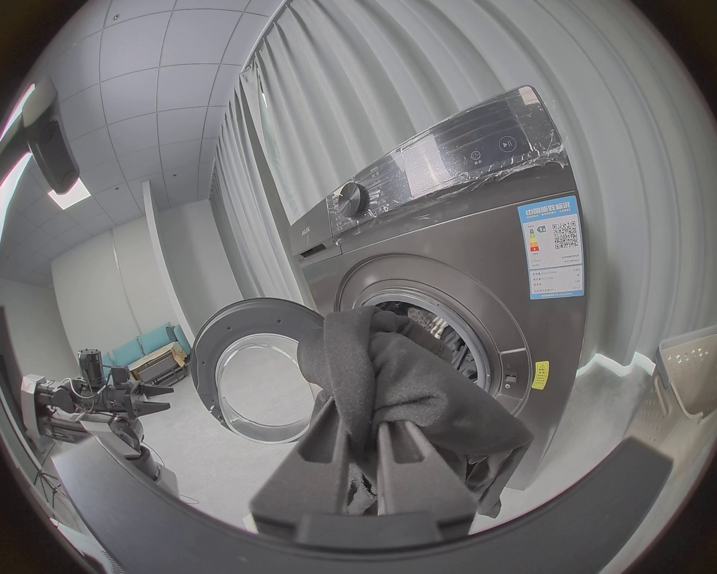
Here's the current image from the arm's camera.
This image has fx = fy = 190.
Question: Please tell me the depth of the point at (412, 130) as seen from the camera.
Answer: The depth is 27.5 inches.

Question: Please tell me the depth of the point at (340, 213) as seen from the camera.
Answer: The depth is 13.8 inches.

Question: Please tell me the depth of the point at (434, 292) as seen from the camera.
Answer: The depth is 11.6 inches.

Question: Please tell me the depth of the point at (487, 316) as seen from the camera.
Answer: The depth is 9.5 inches.

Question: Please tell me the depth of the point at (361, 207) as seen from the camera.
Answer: The depth is 11.7 inches.

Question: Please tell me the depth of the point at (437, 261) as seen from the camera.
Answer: The depth is 10.4 inches.

